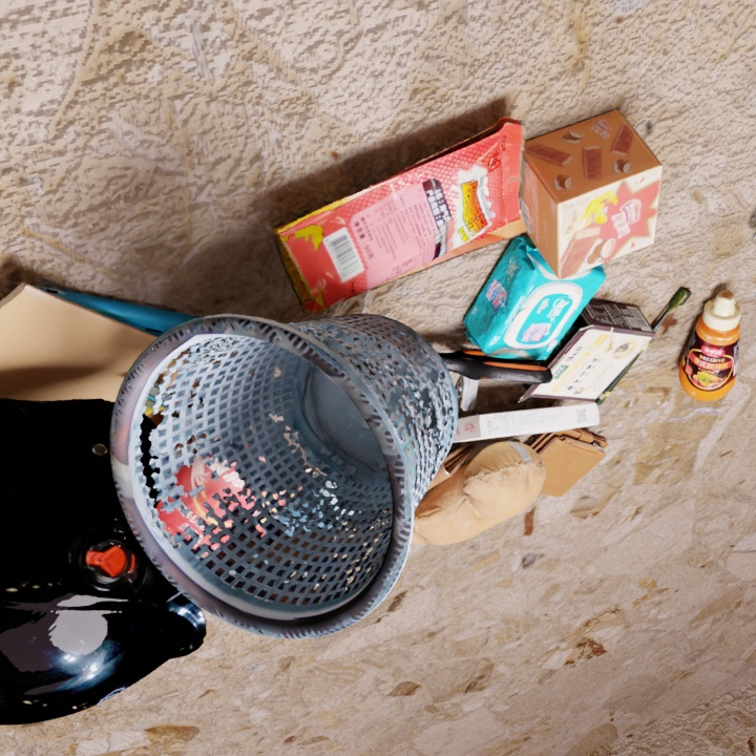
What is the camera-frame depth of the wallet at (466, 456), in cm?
114.6
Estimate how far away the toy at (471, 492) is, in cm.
109.5
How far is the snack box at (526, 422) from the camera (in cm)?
106.2
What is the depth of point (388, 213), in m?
0.73
